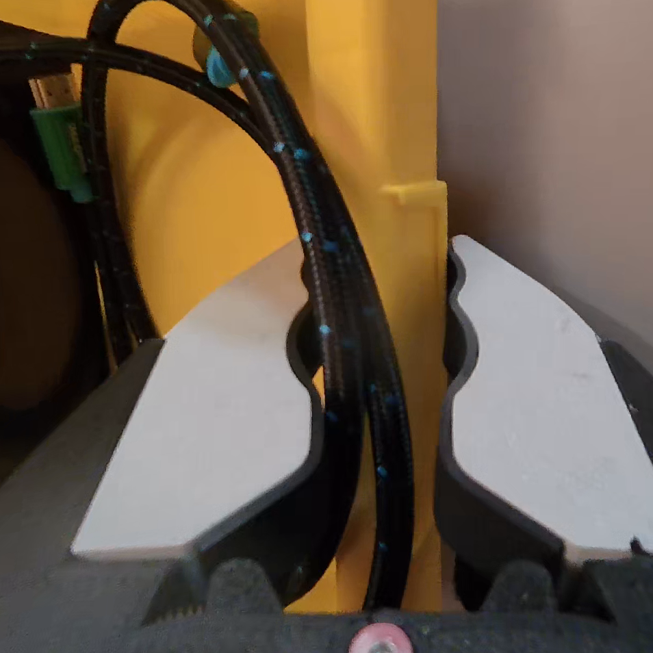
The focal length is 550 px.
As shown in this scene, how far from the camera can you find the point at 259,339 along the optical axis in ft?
0.315

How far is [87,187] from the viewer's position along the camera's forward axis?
18.7cm

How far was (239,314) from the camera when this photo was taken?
4.02 inches

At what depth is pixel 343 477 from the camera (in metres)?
0.094

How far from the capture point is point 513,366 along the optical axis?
0.283 ft
